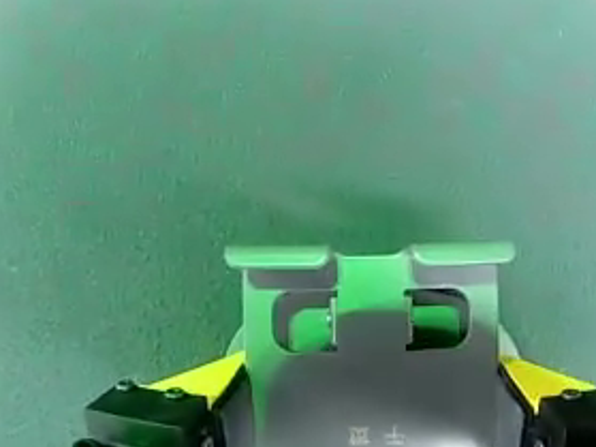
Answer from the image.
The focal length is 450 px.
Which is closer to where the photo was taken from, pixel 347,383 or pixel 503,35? That's pixel 347,383.
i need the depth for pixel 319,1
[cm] Around 13.1 centimeters.
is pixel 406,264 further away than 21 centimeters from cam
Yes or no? No.
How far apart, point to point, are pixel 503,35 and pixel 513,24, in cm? roughly 0.6 centimeters
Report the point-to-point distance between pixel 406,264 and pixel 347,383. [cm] Around 3.0 centimeters.
